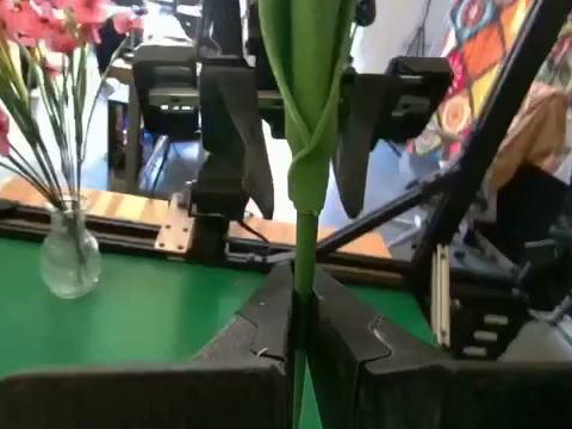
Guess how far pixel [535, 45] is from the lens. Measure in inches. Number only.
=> 19.6
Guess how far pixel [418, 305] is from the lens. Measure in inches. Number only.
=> 25.7
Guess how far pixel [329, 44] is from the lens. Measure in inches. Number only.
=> 2.8
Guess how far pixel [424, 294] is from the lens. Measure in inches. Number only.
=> 26.0
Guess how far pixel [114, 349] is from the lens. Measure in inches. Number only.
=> 17.4
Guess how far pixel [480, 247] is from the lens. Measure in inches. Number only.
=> 103.2
